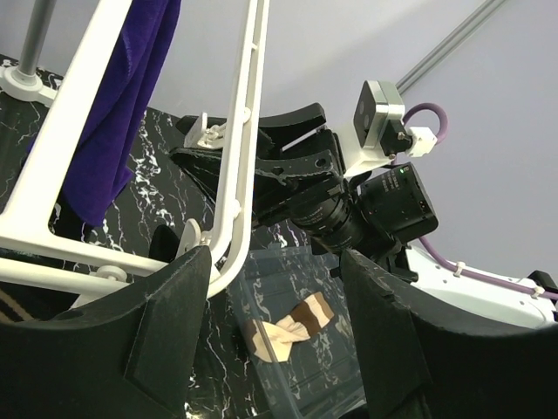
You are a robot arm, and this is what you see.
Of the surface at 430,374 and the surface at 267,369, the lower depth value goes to the surface at 430,374.
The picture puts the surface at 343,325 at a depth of 82.5 cm.
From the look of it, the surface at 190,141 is 28.1 cm from the camera.
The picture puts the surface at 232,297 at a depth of 65.1 cm.
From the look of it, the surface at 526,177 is 80.6 cm from the camera.
